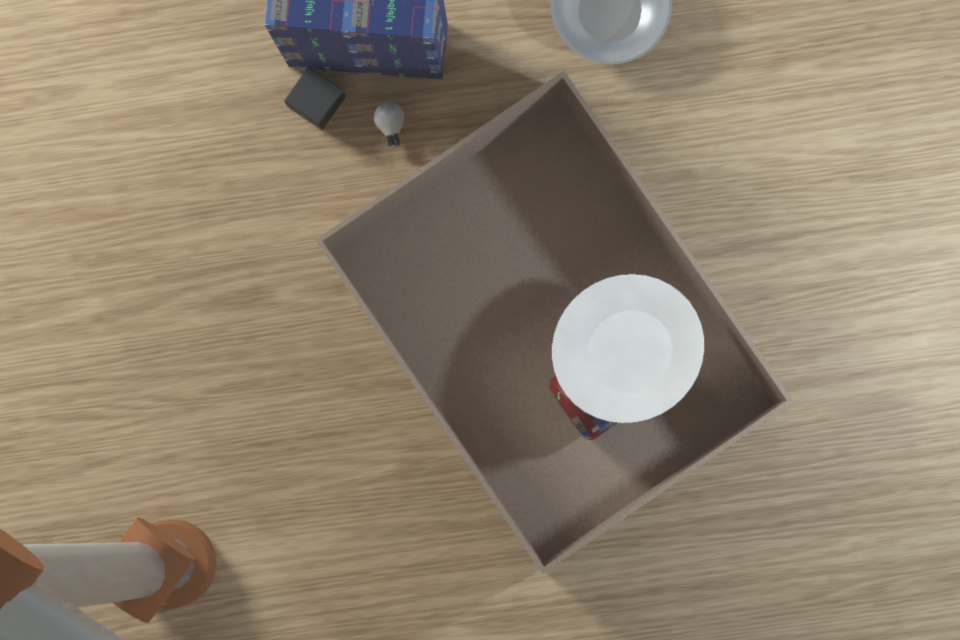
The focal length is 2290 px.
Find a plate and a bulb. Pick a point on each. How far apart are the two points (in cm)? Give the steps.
Plate: at (628, 348), depth: about 230.1 cm
Bulb: at (390, 122), depth: about 237.6 cm
Offset across the image: about 33.6 cm
Depth offset = 237.6 - 230.1 = 7.5 cm
Total distance = sqrt(offset across the image^2 + depth offset^2) = sqrt(33.6^2 + 7.5^2) = 34.4 cm
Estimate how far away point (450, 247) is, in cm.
239.2
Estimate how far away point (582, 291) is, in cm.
231.5
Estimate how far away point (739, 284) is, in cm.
238.5
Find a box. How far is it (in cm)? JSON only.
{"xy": [361, 35], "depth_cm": 219.8}
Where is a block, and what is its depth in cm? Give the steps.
Pixel: (315, 98)
Edges: (295, 85), (334, 111)
Size in the image = sqrt((334 - 295)^2 + (111 - 85)^2) = 47 px
True size: about 4.9 cm
Depth = focal length * true size / size in the image = 2290 * 4.9 / 47 = 238.7 cm
